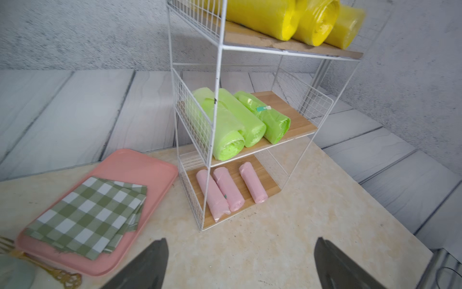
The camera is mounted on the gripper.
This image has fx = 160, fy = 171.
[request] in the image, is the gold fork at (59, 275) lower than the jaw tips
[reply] Yes
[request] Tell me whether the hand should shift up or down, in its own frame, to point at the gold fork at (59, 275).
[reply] Down
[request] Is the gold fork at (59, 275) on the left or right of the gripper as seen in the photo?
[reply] Left
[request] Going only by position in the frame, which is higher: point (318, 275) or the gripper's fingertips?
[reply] The gripper's fingertips
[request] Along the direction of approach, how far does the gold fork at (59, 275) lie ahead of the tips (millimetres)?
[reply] 116mm
